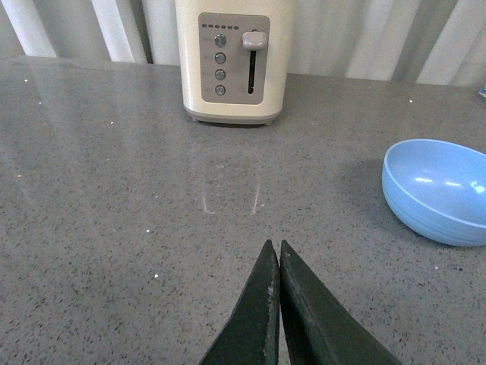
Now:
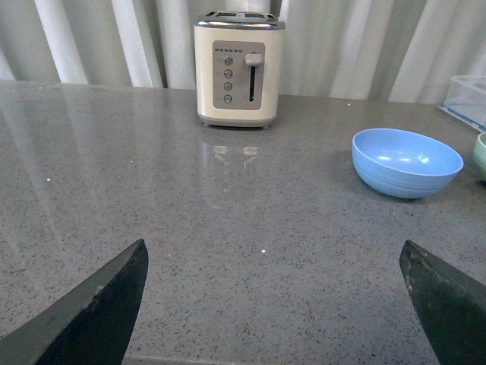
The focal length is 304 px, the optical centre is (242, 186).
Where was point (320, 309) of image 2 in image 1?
out of view
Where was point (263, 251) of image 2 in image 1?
hidden
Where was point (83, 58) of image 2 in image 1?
[48, 25]
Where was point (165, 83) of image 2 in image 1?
[150, 56]
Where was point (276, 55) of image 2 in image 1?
[285, 33]
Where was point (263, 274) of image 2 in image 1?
out of view
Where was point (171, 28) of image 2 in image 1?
out of view
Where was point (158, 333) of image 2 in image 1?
out of view
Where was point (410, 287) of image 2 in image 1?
on the gripper
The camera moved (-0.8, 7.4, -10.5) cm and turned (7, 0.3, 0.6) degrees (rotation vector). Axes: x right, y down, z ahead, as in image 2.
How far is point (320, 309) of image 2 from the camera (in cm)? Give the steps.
Match in image 1: out of view, so can't triangulate
Depth by eye ≈ 25.9 cm
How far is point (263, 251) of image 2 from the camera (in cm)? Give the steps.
Match in image 1: hidden, so can't triangulate
Depth by eye ≈ 31.3 cm
